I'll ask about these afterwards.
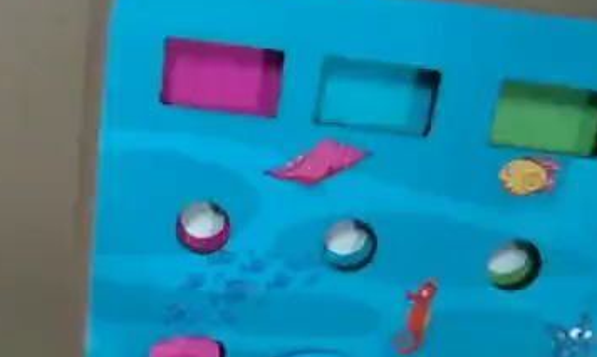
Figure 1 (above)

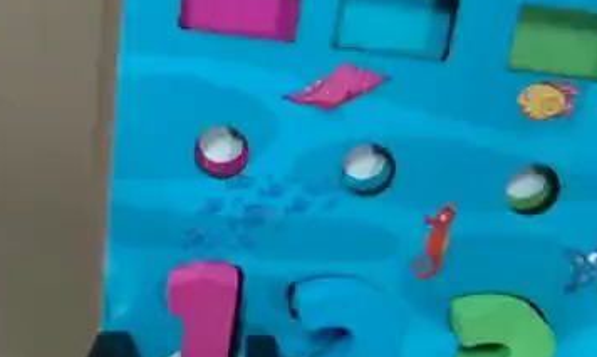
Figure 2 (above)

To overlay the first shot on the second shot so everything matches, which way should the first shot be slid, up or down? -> up
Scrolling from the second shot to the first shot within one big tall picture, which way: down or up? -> up
